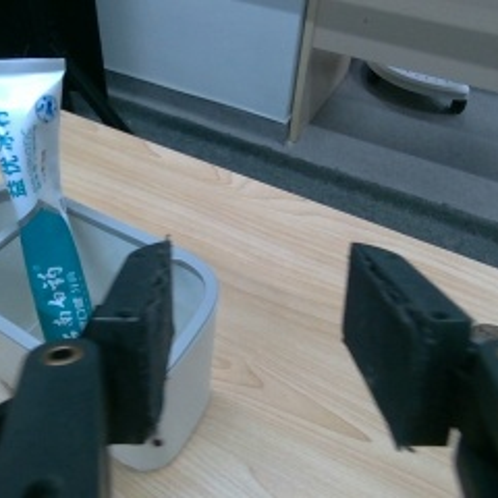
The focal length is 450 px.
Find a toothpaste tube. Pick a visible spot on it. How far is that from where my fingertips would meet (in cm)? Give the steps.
Where the fingertips would meet: pixel (256, 275), depth ≈ 11.2 cm
Toothpaste tube: pixel (9, 88), depth ≈ 19.2 cm
Forward = object depth - fingertip depth = 19.2 - 11.2 = 8.0 cm
Right of the fingertips ≈ -10.0 cm
Down from the fingertips ≈ -7.5 cm
Straight-line distance = sqrt(forward^2 + right^2 + down^2) = sqrt(8.0^2 + (-10.0)^2 + (-7.5)^2) = 14.8 cm
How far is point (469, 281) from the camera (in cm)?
35.9
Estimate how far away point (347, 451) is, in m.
0.267
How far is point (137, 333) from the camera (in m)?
0.070
